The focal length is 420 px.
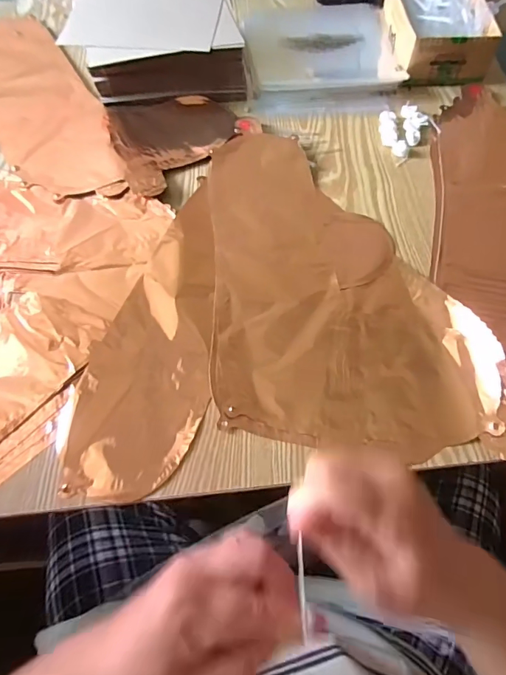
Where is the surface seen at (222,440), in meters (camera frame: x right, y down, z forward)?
(-0.025, 0.088, 0.380)

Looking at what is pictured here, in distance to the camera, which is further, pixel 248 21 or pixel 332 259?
pixel 248 21

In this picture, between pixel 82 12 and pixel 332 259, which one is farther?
pixel 82 12

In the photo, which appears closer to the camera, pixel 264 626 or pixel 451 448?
pixel 264 626

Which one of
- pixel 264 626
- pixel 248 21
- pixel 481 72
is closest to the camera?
pixel 264 626

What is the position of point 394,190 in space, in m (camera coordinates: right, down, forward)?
(0.177, -0.184, 0.490)

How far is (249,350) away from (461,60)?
51.8cm

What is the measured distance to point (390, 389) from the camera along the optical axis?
1.275 ft

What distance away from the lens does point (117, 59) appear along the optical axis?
51.4 centimetres

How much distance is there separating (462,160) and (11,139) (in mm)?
586

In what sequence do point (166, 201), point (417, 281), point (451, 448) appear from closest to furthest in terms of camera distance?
point (451, 448) < point (417, 281) < point (166, 201)

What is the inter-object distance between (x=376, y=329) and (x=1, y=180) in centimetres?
47.6

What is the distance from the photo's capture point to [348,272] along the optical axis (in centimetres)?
44.3

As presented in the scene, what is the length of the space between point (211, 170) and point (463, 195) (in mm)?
317

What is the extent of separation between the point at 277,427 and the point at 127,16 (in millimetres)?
577

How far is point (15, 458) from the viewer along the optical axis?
1.279ft

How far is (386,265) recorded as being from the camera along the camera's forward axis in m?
0.445

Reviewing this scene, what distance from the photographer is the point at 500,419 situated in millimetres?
358

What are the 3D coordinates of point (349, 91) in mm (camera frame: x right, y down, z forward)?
(142, -359, 566)

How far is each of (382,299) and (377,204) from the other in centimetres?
13.4

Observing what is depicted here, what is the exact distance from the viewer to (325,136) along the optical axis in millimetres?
534

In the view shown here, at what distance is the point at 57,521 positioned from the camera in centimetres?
60.6

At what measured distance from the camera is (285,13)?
26.23 inches
